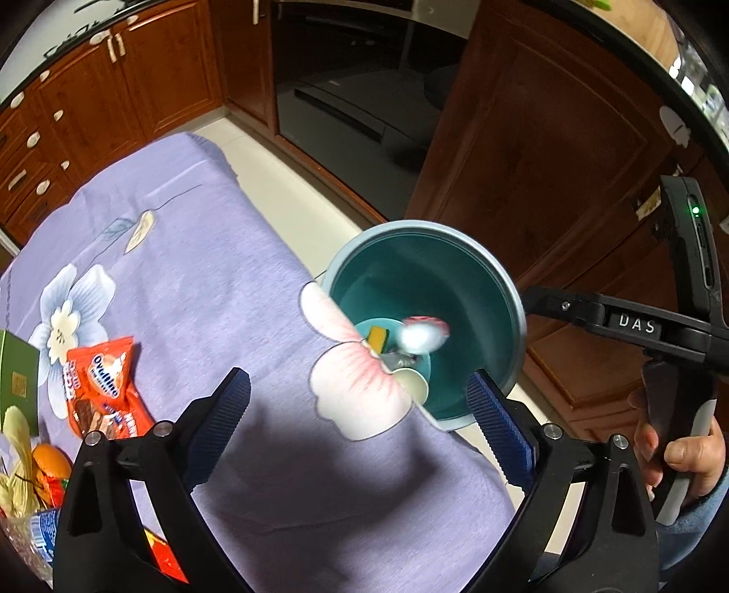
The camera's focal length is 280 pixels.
the point at column 476, row 162 depth (from camera): 424 millimetres
the point at column 136, row 276 depth from viewpoint: 196 millimetres
the point at column 548, row 404 to the point at column 389, row 382 straight line: 805 millimetres
extra camera distance the point at column 548, row 404 compared to the point at column 166, row 304: 483 millimetres
camera depth of the point at column 132, row 343: 158 millimetres
the point at column 389, row 382 distance from lens: 187 millimetres
